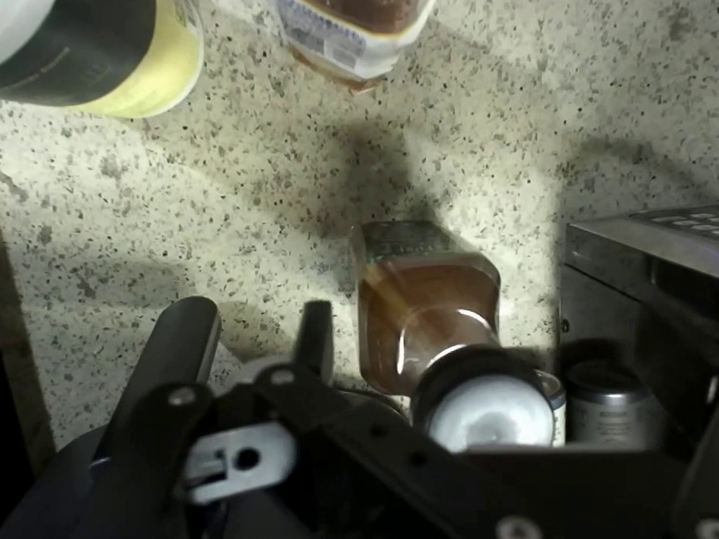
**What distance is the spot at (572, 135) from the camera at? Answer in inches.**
14.1 inches

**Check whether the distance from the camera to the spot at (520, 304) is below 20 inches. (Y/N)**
Y

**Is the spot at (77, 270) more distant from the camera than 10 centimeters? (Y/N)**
Y

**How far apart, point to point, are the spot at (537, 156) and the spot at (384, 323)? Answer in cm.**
19.2 centimeters

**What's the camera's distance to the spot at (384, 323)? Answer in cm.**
22.8 centimeters

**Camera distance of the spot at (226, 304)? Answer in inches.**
14.4 inches

